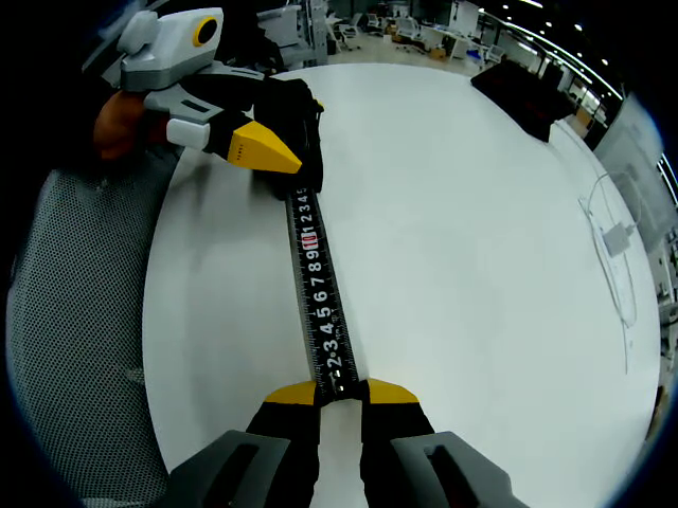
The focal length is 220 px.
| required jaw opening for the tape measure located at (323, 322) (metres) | 0.023 |
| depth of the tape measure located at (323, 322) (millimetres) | 116 |
